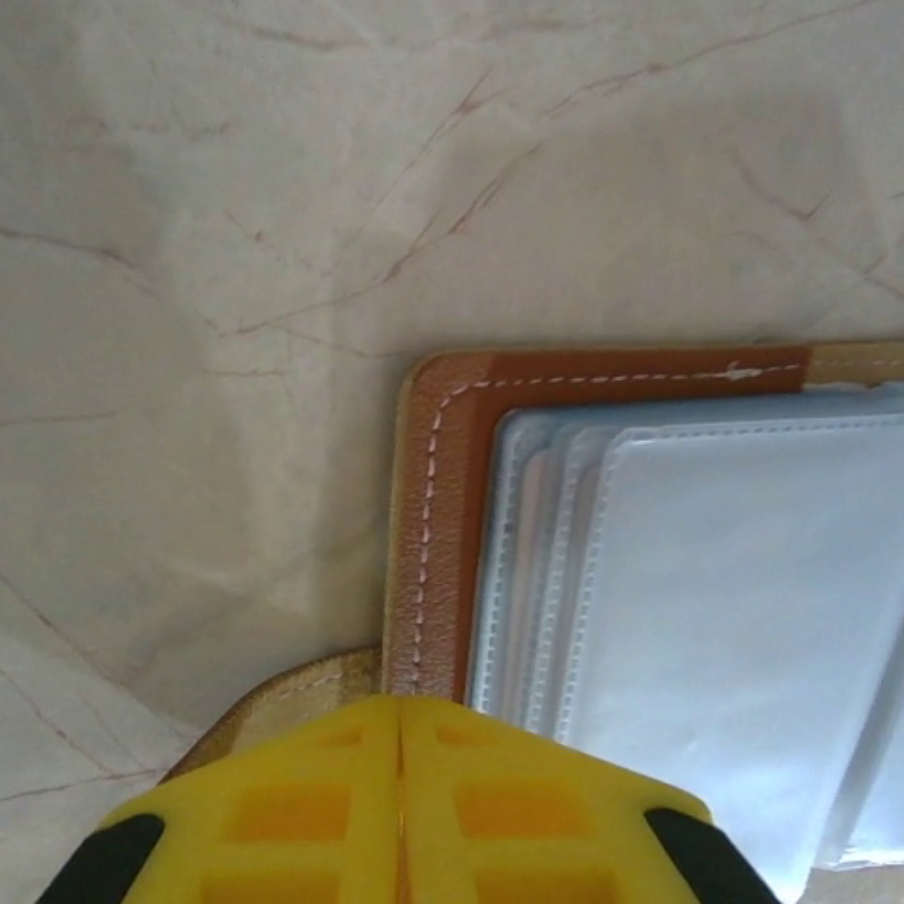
What's the camera depth reading for the brown card holder at pixel column 456, row 394?
8.6 centimetres.
in the cam frame, jaws up or down toward the brown card holder at pixel column 456, row 394
Up.
